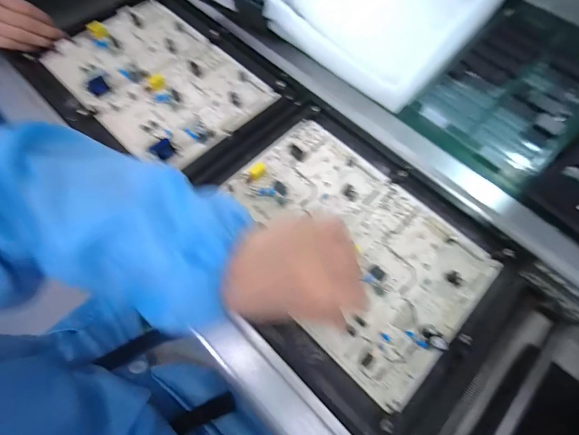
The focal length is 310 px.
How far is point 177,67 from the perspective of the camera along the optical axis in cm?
45.3

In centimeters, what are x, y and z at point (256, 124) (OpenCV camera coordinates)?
(-4.3, -12.3, 41.1)

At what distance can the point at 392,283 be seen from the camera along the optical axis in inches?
13.04

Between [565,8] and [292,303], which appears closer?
[292,303]

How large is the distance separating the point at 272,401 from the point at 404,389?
0.12 meters

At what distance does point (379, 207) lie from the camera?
37.1 cm

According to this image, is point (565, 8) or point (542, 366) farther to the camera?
point (565, 8)

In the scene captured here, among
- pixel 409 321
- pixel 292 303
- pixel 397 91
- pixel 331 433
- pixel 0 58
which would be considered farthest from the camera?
pixel 0 58

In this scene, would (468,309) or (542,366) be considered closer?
(468,309)

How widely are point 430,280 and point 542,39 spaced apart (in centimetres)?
37.9

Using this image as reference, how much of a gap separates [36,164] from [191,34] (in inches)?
13.43

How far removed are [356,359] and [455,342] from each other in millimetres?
99

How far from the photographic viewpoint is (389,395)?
0.946ft

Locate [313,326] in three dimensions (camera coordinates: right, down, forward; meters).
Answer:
(0.023, 0.108, 0.310)

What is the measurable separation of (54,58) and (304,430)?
0.57 metres

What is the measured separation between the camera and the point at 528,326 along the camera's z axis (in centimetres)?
40.2

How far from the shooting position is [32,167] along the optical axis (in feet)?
0.78

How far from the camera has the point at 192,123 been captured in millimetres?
413

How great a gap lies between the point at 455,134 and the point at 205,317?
0.37 meters

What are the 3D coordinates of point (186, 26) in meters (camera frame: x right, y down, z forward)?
(-0.157, -0.291, 0.477)

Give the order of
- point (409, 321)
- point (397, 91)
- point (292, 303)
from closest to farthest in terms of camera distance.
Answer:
point (292, 303)
point (409, 321)
point (397, 91)

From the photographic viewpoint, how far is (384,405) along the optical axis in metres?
0.28

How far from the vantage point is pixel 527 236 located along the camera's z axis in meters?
0.35
